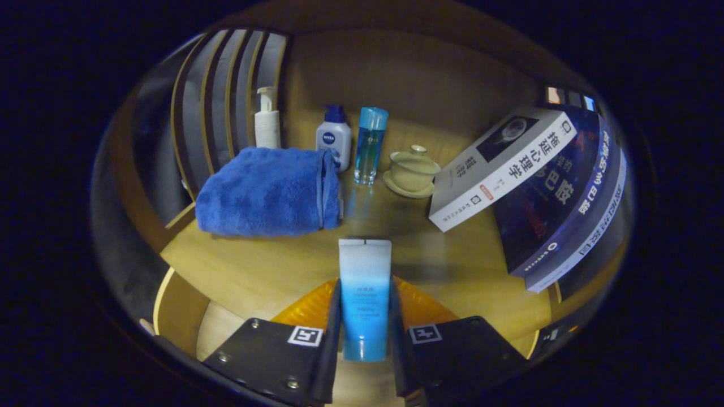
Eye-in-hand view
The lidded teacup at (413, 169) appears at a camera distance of 24.0 centimetres.
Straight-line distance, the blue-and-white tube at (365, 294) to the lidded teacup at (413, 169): 19.1 centimetres.
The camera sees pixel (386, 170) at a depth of 35.1 centimetres.
